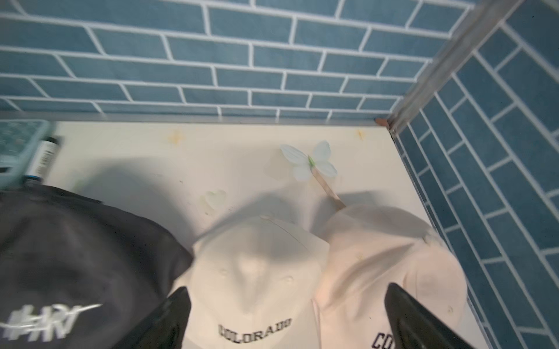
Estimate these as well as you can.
1. Give me the range from the camera to the point at (322,300). Use a full sentence.
The point at (322,300) lies at roughly 25.7 centimetres from the camera.
2. Where along the depth axis is the point at (510,26), counting from the camera? Use a full sentence.
From the viewpoint of this photo, the point at (510,26) is 30.8 centimetres away.
3. Which is closer: the point at (164,16), the point at (186,84)? Use a full sentence.
Of the point at (164,16) and the point at (186,84), the shallower in depth is the point at (164,16).
4. What distance separates the point at (480,202) from the camera? Use a full sentence.
The depth of the point at (480,202) is 35.6 centimetres.
5. What's the distance to the point at (479,194) from the camera position? Use a full sentence.
The distance from the camera to the point at (479,194) comes out to 35.9 centimetres.
